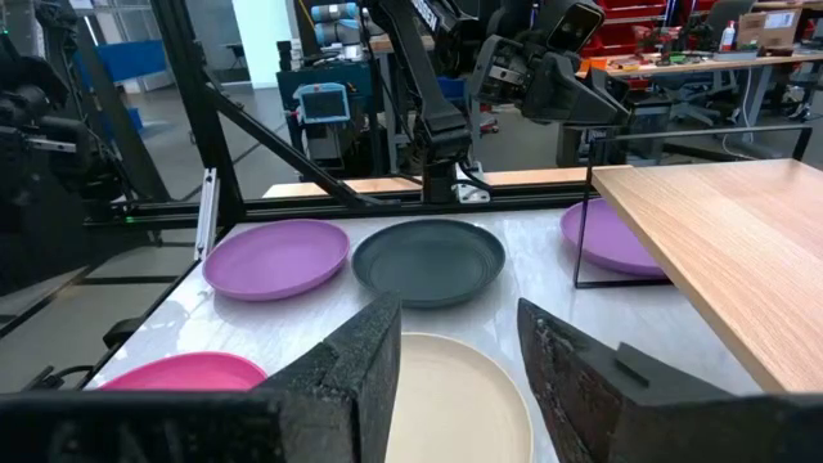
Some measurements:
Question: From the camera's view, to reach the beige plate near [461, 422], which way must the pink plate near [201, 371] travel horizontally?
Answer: right

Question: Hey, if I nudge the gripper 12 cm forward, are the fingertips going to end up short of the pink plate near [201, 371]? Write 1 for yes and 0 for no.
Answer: 1

